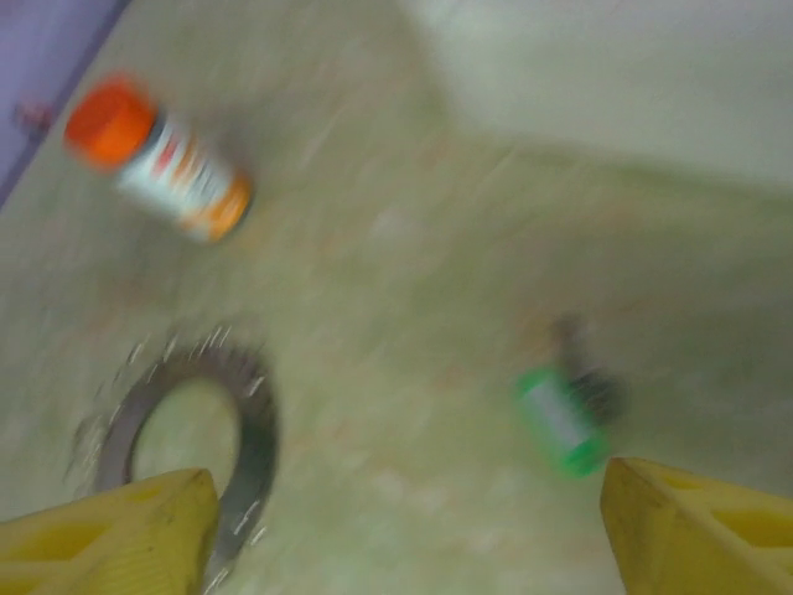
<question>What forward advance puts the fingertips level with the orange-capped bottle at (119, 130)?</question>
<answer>To be level with the orange-capped bottle, the gripper must still advance 20.8 centimeters.</answer>
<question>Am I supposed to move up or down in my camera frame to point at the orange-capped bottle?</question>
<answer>In image space, the end effector points at the orange-capped bottle after moving up.</answer>
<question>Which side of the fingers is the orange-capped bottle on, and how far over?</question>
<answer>The left-right offset of the orange-capped bottle with respect to the end effector is 15.6 centimeters left.</answer>
